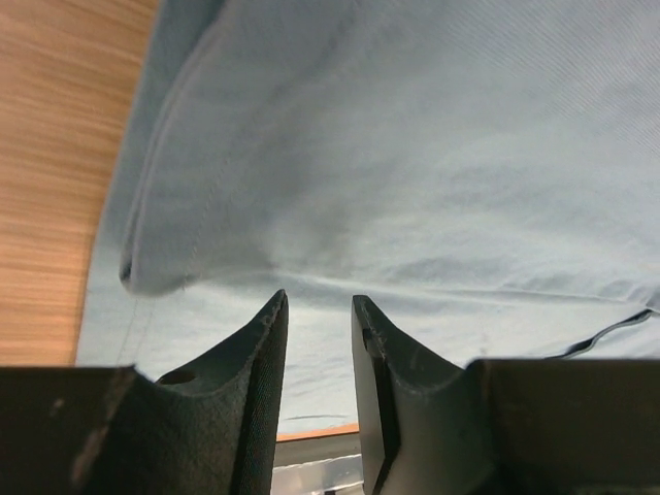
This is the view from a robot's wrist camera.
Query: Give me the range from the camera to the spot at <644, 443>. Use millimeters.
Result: 31mm, roughly.
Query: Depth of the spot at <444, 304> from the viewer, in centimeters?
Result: It's roughly 21.0cm from the lens.
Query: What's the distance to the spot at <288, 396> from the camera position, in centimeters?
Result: About 28.2cm from the camera.
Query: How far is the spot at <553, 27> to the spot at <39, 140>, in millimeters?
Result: Somewhere around 126mm.
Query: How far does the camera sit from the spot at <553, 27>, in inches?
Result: I'd say 3.9in.
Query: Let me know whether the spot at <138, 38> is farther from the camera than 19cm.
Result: Nope.
